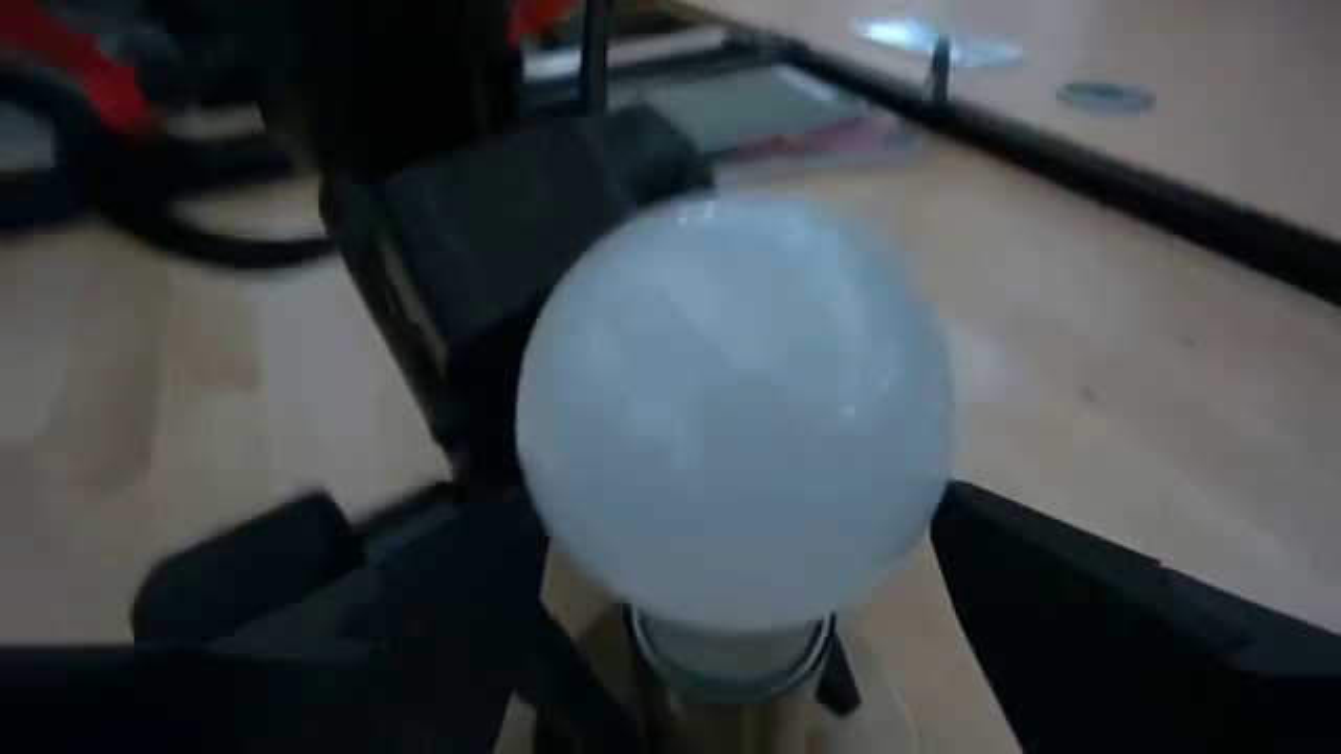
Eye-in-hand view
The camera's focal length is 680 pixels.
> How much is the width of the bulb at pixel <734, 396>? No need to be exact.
2in
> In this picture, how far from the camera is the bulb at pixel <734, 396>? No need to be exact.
3in
